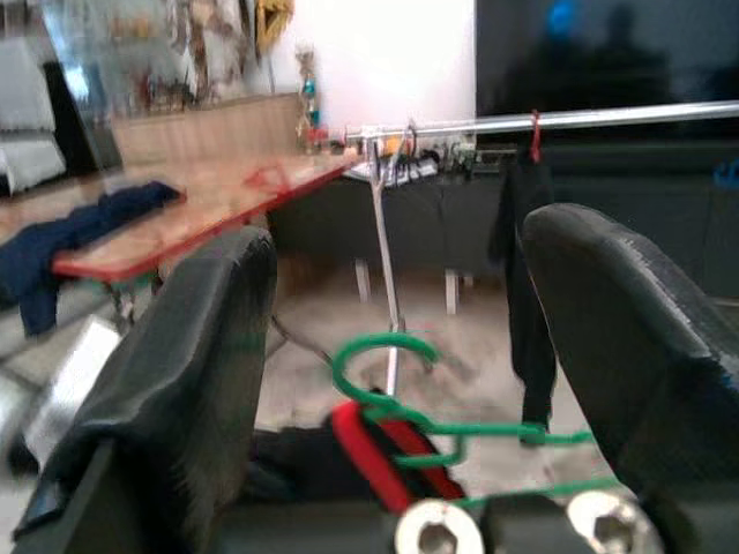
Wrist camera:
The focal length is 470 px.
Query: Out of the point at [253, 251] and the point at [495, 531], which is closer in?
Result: point at [495, 531]
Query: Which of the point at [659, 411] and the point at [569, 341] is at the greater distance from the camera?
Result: point at [569, 341]
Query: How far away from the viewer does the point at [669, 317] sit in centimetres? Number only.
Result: 6.1
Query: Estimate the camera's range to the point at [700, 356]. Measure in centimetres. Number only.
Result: 5.8
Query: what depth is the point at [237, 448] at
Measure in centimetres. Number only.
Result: 7.3
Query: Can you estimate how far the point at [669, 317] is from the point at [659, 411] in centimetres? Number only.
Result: 1.3
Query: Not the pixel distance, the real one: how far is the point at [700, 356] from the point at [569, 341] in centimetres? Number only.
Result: 2.8
